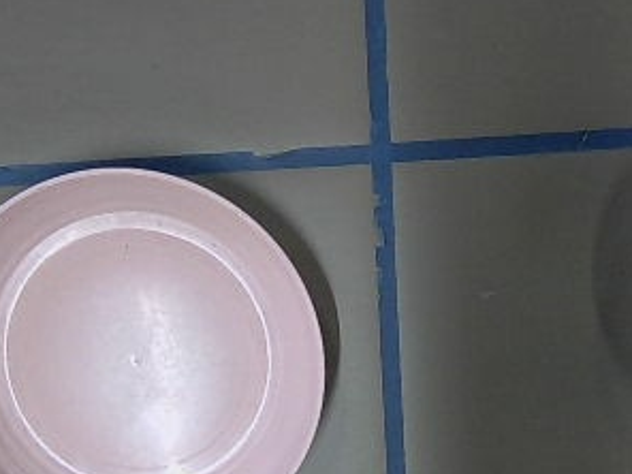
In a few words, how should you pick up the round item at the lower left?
Grip it gently by the rim.
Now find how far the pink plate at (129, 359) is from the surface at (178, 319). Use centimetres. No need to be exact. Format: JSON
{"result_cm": 3}
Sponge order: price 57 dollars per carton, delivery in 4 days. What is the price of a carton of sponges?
A carton of sponges costs 57 dollars.
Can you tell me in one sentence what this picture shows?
A pale pink plate sits on a grey surface marked with crossing strips of blue tape.
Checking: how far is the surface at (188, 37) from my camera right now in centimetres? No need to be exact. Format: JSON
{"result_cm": 51}
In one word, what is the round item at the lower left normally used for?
Serving
